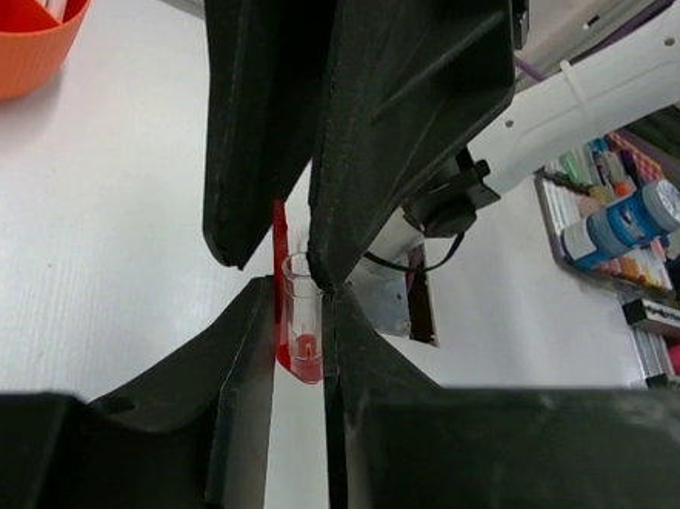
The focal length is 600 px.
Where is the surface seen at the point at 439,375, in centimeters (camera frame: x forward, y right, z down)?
(59.6, 9.6, 11.7)

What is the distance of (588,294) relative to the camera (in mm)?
831

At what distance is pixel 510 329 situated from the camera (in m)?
0.69

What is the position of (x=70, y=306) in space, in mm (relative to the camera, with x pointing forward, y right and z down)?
(416, -188, 36)

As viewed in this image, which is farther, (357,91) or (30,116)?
(30,116)

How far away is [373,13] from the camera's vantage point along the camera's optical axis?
0.12 m

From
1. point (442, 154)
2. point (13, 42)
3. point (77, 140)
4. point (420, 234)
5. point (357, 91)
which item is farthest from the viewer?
point (420, 234)

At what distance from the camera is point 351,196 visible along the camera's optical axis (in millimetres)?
120

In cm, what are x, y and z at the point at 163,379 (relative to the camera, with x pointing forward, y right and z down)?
(8.6, -2.5, 1.8)

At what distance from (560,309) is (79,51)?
2.045 feet

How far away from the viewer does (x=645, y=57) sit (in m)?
0.41

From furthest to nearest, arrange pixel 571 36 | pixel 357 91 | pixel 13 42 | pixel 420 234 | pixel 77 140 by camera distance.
pixel 571 36, pixel 420 234, pixel 77 140, pixel 13 42, pixel 357 91

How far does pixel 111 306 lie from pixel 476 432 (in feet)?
1.43

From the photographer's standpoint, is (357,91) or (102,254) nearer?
(357,91)

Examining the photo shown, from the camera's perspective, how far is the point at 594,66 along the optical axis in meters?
0.43

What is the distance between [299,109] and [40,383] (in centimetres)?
31.8

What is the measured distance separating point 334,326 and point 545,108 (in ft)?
1.29

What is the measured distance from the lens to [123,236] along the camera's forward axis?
18.21 inches

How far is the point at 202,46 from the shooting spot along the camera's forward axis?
599 millimetres

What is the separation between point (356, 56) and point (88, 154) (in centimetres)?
41.2

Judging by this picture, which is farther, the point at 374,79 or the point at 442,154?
the point at 442,154

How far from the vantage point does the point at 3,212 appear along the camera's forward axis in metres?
0.41

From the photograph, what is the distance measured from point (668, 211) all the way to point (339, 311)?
0.71 metres
